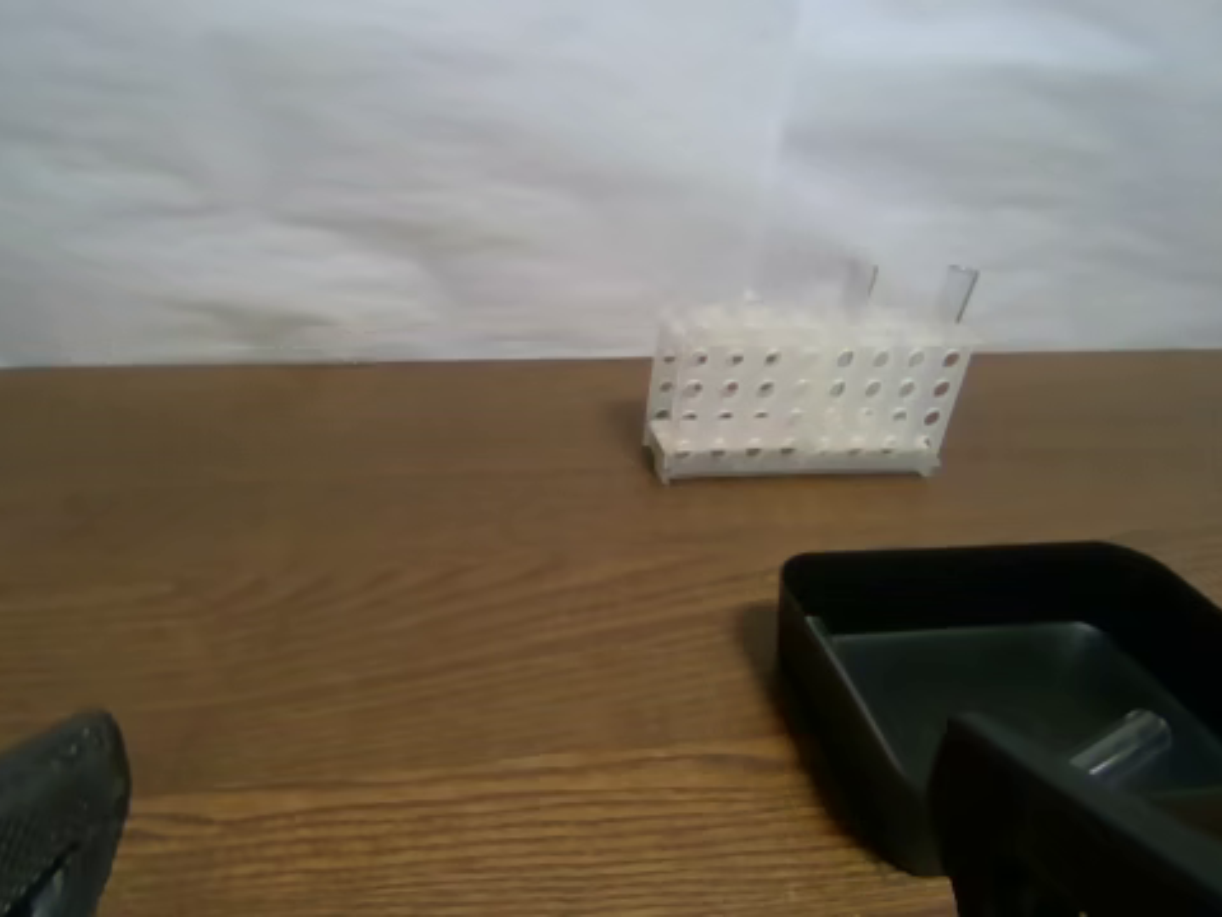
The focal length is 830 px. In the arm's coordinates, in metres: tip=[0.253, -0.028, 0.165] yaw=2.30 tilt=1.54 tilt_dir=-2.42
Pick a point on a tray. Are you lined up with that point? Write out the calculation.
Tray: pixel (1050, 701)
Going straight down, the gripper lands: below the image
Offset right in the image ≈ 0.223 m
Offset up in the image ≈ 0.204 m
Image right, in the arm's axes = (cos(yaw), sin(yaw)) = (cos(2.30), sin(2.30)) = (-0.666, 0.746)
Image up, in the arm's axes = (-sin(yaw), cos(yaw)) = (-0.746, -0.666)
Move = offset right * image right + offset up * image up = 0.223 * (-0.666, 0.746) + 0.204 * (-0.746, -0.666) = (-0.301, 0.030) m
Goal = tip + move = (0.253, -0.028) + (-0.301, 0.030) = (-0.048, 0.002) m
Distance to move = sqrt((-0.301)^2 + 0.030^2) = 0.302 m
Lined up (within 0.02 m)? 0.302 >= 0.02, so no
